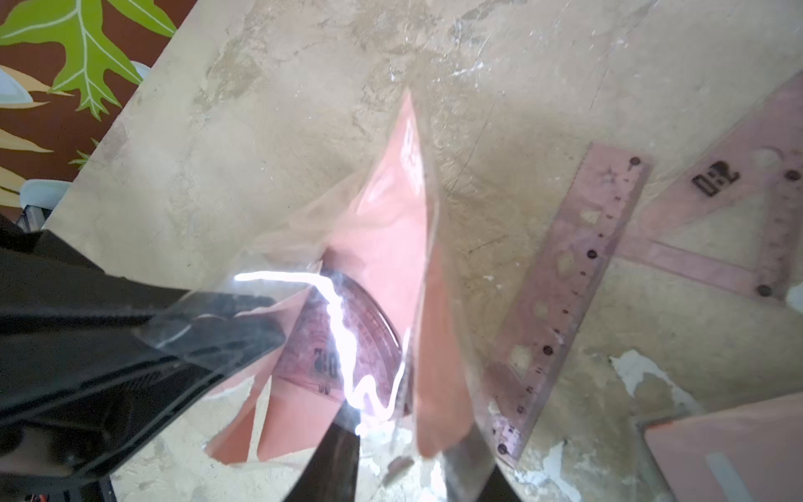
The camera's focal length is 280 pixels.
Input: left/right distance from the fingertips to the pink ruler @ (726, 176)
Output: Right: 150 millimeters
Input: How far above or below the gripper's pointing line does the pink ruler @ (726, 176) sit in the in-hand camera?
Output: Up: 58 millimeters
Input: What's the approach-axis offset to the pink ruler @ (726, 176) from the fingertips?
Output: 69 millimeters
